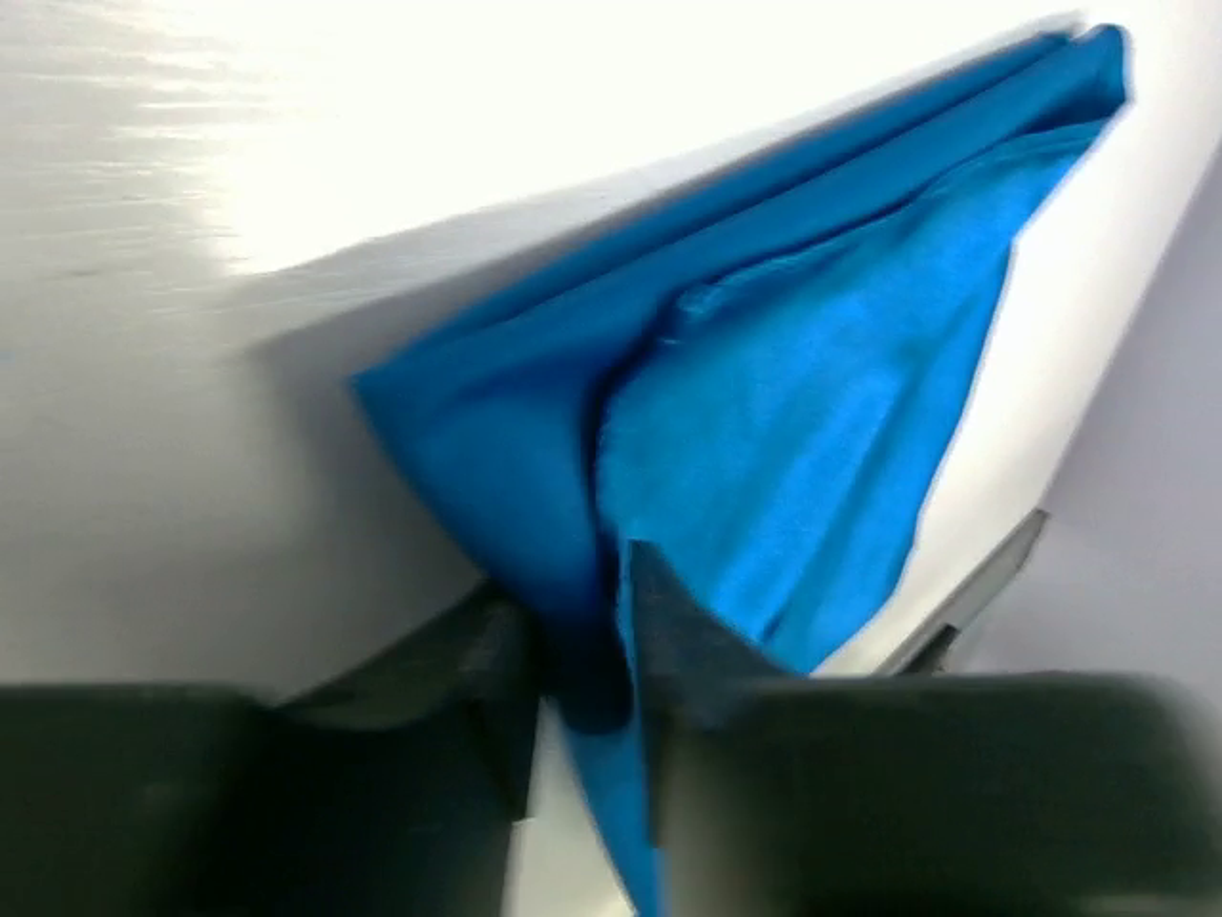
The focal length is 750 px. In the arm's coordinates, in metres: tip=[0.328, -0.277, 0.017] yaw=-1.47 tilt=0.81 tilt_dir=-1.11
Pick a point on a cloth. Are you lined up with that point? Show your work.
Cloth: pixel (732, 383)
Where the gripper would land if lowered vertically: (567, 536)
Error right in the picture ≈ 0.032 m
Error up in the picture ≈ 0.029 m
Picture right, in the arm's axes = (cos(yaw), sin(yaw)) = (cos(-1.47), sin(-1.47)) = (0.101, -0.995)
Picture up, in the arm's axes = (-sin(yaw), cos(yaw)) = (0.995, 0.101)
Move = error right × picture right + error up × picture up = 0.032 × (0.101, -0.995) + 0.029 × (0.995, 0.101) = (0.032, -0.029) m
Goal = tip + move = (0.328, -0.277) + (0.032, -0.029) = (0.360, -0.306) m
Distance to move = √(0.032² + (-0.029)²) = 0.043 m
Lined up (within 0.02 m)? 0.043 ≥ 0.02, so no
